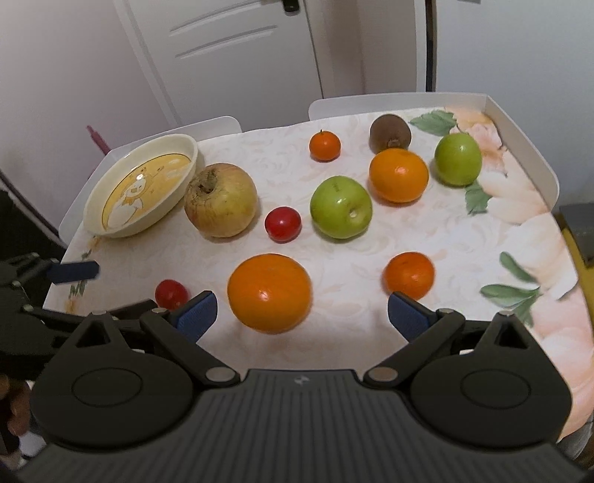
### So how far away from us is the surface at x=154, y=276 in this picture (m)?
roughly 0.259 m

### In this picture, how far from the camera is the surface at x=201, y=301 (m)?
roughly 0.117 m

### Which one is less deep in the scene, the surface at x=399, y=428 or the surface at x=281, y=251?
the surface at x=399, y=428

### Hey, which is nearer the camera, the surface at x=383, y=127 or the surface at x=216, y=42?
the surface at x=383, y=127

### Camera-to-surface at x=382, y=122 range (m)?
roughly 0.297 m

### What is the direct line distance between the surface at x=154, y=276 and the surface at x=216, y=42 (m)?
roughly 1.135 m

